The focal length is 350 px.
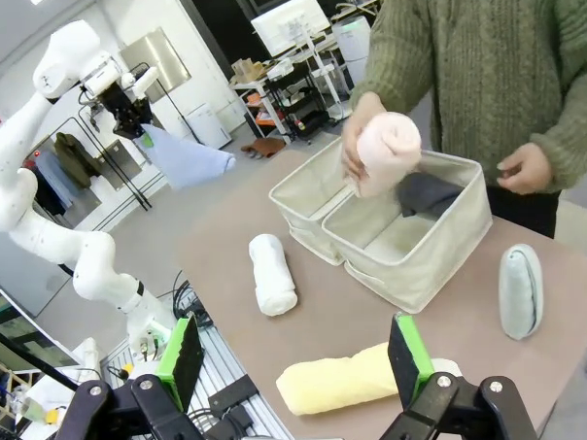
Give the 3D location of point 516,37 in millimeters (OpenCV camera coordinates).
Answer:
(403, -332, 487)

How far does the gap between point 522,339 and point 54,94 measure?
3.221 feet

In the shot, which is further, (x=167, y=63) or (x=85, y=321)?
(x=167, y=63)

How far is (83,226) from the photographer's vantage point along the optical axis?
12.668 ft

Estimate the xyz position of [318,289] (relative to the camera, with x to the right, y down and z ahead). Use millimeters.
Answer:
(55, 153, 764)

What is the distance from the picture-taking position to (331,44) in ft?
10.77

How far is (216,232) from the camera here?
44.82 inches

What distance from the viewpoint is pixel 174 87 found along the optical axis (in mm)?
4054

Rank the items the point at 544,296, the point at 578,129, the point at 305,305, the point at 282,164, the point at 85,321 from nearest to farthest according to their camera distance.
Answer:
the point at 578,129 < the point at 544,296 < the point at 305,305 < the point at 282,164 < the point at 85,321

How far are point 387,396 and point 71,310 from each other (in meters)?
3.75

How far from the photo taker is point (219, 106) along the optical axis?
4441mm

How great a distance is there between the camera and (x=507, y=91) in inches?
21.80

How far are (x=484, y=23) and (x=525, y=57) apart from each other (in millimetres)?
99

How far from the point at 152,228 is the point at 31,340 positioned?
284.0 cm

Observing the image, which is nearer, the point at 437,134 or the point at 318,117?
the point at 437,134

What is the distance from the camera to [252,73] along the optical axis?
3.32 meters

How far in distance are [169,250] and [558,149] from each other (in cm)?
301.9

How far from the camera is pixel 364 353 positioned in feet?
1.71

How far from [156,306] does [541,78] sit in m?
1.18

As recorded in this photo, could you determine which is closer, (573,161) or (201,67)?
(573,161)

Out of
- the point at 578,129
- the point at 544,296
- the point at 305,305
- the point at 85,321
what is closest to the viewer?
the point at 578,129

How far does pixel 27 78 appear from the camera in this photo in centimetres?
299.3

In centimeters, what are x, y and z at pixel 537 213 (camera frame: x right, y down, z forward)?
(57.7, -2.0, 69.5)
